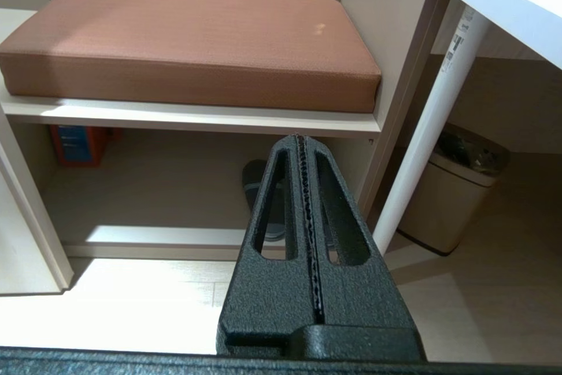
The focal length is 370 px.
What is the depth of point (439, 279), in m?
0.929
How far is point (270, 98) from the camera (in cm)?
68.4
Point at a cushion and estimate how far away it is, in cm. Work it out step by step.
Position in the image: (126, 40)
Opposite edges: (9, 35), (368, 52)
Span in pixels = √((368 − 9)² + (52 − 35)²) = 359 px
Actual span ≈ 64.8 cm
Depth = focal length × actual span ÷ span in pixels = 370 × 64.8 ÷ 359 = 66.8 cm
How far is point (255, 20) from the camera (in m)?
0.795
